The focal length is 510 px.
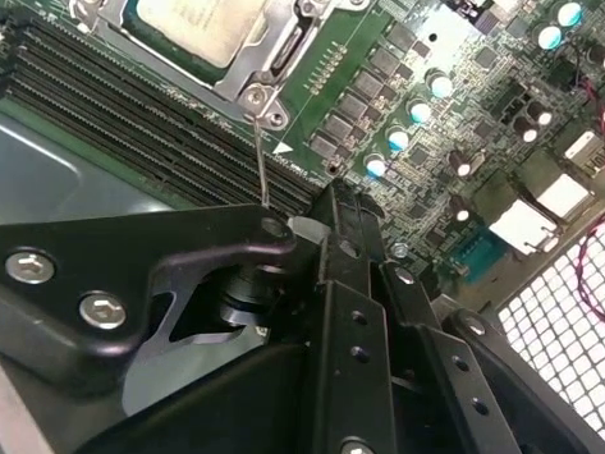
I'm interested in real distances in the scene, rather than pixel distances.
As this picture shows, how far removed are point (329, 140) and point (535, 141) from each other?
8.5 centimetres

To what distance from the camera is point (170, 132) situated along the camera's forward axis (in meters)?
0.215

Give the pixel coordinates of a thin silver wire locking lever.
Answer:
(262, 160)

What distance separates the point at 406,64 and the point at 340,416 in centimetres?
16.1

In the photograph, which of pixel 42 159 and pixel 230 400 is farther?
pixel 42 159

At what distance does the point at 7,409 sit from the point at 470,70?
0.187m

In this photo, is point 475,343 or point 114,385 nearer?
point 114,385

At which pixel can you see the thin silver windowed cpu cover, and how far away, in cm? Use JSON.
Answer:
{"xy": [293, 37], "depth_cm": 19.0}

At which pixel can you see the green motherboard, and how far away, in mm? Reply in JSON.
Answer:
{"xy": [440, 51], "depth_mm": 194}

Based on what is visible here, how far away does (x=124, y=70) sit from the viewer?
0.203 metres

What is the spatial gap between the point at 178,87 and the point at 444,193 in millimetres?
121

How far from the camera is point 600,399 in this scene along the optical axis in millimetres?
150

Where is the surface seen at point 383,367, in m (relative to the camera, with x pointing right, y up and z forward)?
(0.013, -0.023, 0.081)

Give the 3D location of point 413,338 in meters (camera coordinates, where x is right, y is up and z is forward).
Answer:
(0.022, -0.022, 0.098)

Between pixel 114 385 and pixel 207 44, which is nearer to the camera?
pixel 114 385

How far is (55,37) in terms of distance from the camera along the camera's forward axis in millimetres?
197

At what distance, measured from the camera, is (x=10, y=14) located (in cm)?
18.4

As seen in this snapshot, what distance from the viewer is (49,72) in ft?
0.666

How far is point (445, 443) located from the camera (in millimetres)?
76

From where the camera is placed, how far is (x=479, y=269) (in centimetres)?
23.1
